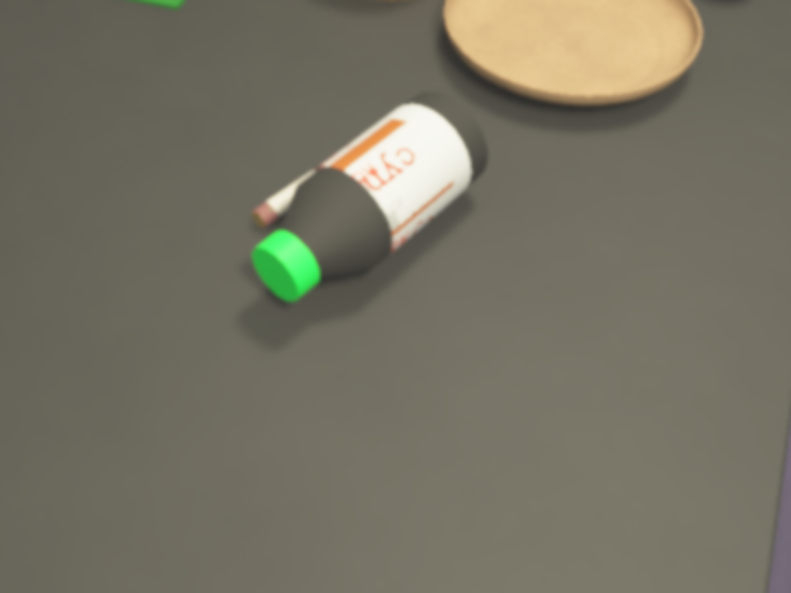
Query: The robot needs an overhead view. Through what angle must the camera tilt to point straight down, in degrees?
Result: 39 degrees
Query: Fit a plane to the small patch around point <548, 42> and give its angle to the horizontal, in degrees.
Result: 0 degrees
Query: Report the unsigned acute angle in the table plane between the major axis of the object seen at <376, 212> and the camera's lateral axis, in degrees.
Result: 49 degrees
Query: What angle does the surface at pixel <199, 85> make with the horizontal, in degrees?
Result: 0 degrees
